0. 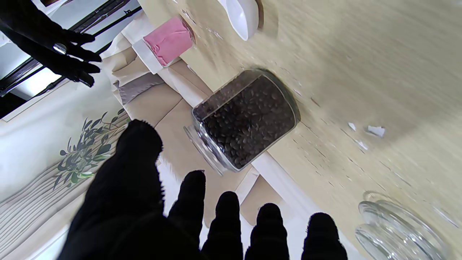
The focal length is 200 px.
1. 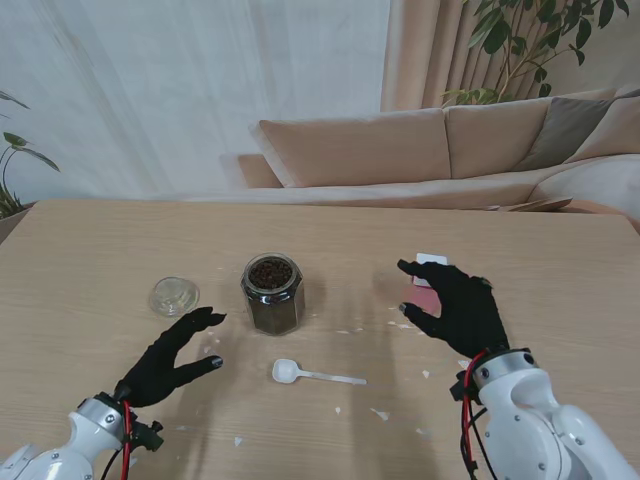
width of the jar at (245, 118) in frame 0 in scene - 0.14 m
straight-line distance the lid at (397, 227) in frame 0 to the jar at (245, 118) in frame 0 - 0.20 m
